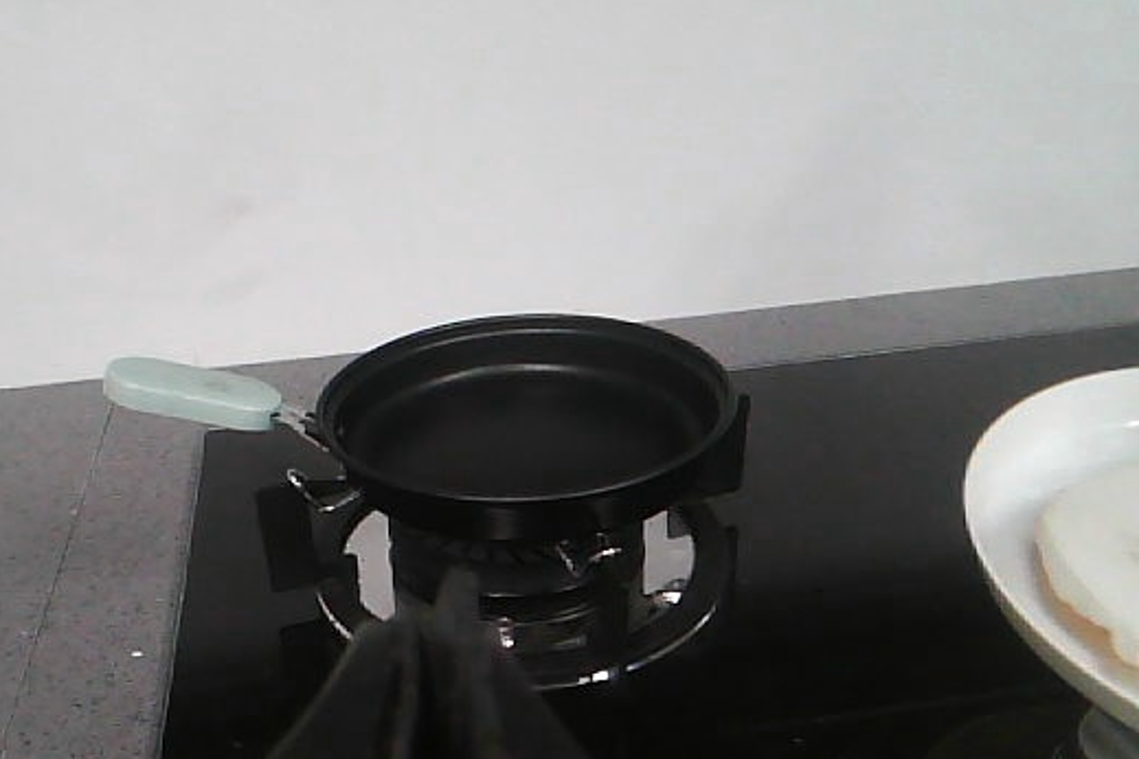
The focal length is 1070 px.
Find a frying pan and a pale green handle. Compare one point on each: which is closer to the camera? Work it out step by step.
Frying pan: at (512, 426), depth ~ 46.6 cm
Pale green handle: at (152, 384), depth ~ 39.2 cm
Comparison: 39.2 < 46.6
Closer to the camera: pale green handle
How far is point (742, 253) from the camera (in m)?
0.712
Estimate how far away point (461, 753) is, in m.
0.098
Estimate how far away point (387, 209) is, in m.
0.668
